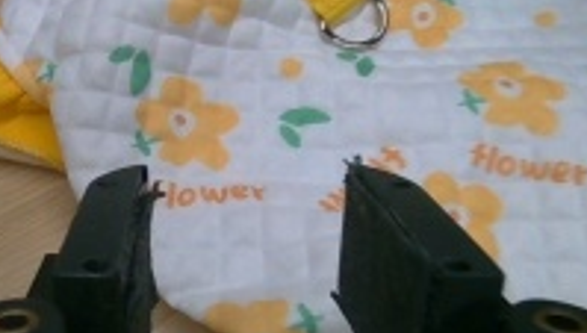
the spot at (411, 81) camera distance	20 cm
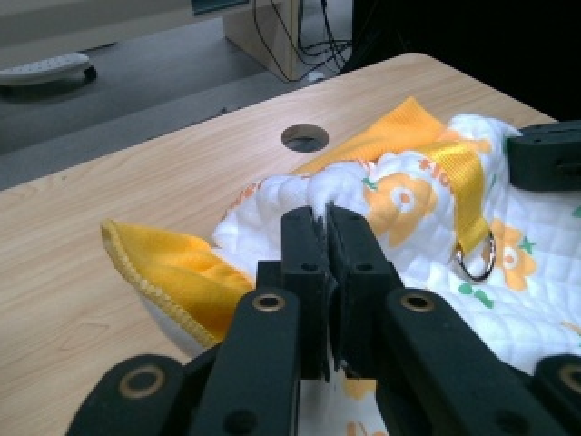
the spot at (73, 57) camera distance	150 cm
